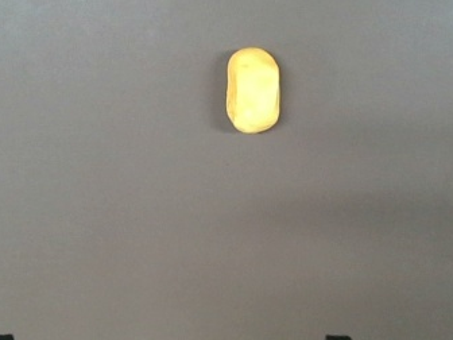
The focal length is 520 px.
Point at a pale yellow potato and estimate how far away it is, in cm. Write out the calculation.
Pixel: (251, 69)
Opposite edges: (252, 47), (252, 132)
Size in the image = 132 - 47 = 85 px
Real size ~ 9.2 cm
Depth = focal length * real size / size in the image = 520 * 9.2 / 85 = 56.3 cm
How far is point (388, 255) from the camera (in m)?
0.639
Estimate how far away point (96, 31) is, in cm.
59.7
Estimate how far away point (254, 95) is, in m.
0.558
